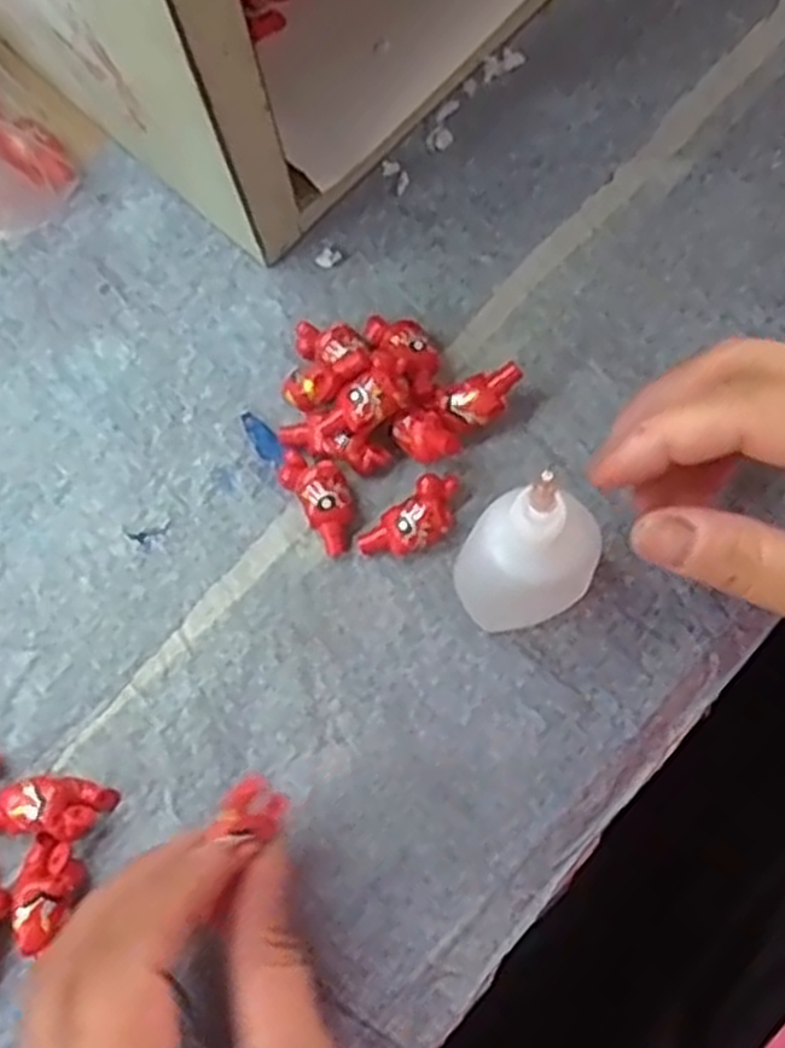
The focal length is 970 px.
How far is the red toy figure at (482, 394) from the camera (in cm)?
33.4
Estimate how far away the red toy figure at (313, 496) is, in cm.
33.0
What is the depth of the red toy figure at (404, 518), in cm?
32.6
